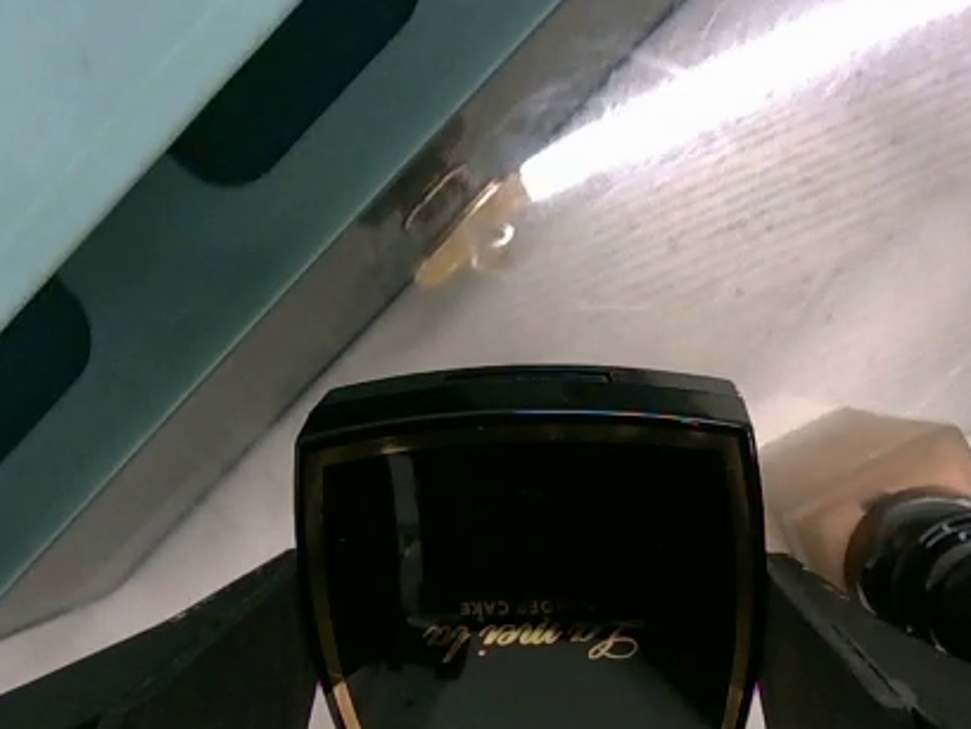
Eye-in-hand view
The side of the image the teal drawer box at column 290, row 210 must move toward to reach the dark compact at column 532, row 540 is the right.
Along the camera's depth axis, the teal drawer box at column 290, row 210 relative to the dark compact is farther.
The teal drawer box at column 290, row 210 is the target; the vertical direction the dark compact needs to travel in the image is up.
